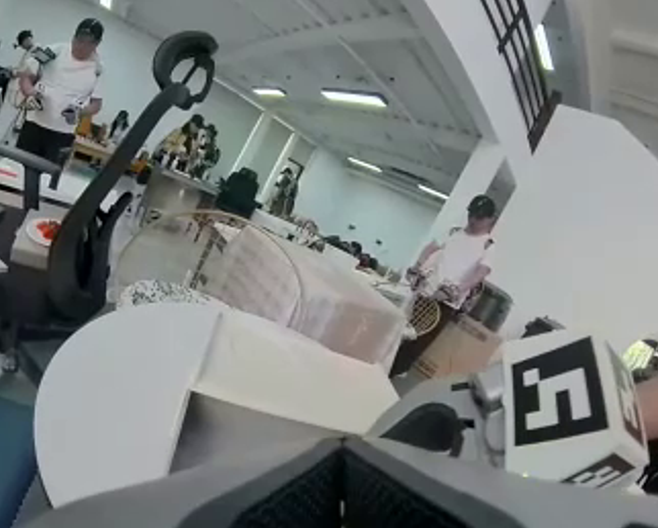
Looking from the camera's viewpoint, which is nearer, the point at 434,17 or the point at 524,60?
the point at 434,17

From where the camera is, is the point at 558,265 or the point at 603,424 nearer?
the point at 603,424

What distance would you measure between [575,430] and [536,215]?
3.867 m

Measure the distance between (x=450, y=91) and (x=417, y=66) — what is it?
0.431 m

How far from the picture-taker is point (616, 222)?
2615 millimetres

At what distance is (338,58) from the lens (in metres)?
3.406

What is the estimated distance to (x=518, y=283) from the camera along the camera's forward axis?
3.106 m

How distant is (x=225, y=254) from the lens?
4.667 feet

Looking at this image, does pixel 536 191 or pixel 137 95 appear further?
pixel 137 95

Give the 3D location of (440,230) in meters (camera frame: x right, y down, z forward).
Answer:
(1.138, -0.357, 3.055)

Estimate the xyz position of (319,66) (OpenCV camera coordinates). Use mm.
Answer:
(-139, -2687, 3858)

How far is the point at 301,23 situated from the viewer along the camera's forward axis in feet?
9.814

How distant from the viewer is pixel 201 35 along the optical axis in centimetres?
59.4

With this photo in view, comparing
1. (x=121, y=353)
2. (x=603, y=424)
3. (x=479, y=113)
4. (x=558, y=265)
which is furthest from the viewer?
(x=558, y=265)

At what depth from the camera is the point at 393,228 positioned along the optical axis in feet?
18.699

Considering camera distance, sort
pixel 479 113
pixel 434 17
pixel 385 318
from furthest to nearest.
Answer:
pixel 479 113
pixel 434 17
pixel 385 318

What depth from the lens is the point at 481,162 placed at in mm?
2948

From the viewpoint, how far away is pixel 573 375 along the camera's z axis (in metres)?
0.126

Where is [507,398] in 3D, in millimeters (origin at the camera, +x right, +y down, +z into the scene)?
(103, 76, 152)

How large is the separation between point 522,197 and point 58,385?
162.47 inches

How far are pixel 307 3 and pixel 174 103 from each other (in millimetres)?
2917

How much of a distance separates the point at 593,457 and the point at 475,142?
4.151m

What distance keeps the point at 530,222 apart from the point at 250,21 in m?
4.223
